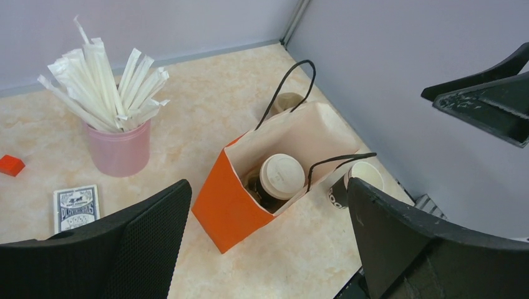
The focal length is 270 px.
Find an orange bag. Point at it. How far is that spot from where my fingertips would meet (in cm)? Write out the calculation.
Where the fingertips would meet: at (268, 184), depth ≈ 14.9 cm
Orange bag: at (305, 133), depth ≈ 51.5 cm
Ahead = object depth - fingertip depth = 51.5 - 14.9 = 36.6 cm
Right of the fingertips ≈ 7.1 cm
Down from the fingertips ≈ -5.0 cm
Distance = √(ahead² + right² + down²) = √(36.6² + 7.1² + (-5.0)²) = 37.6 cm
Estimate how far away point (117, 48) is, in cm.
63.5
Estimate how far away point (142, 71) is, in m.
0.438
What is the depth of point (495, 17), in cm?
58.0
